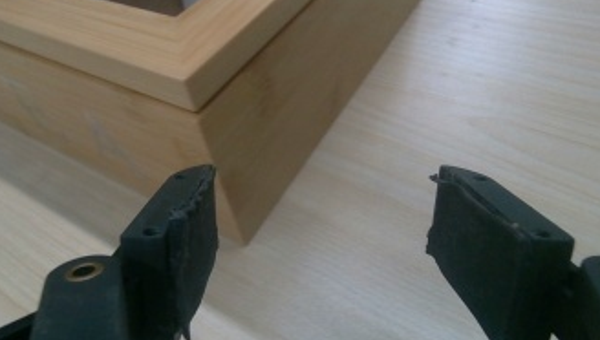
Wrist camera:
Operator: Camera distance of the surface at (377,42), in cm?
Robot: 23.0 centimeters.
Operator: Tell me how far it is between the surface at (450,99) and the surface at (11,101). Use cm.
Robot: 22.8 centimeters.
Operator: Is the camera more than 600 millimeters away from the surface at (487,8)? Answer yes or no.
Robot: No.
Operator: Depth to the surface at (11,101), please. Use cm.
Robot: 19.4 centimeters.
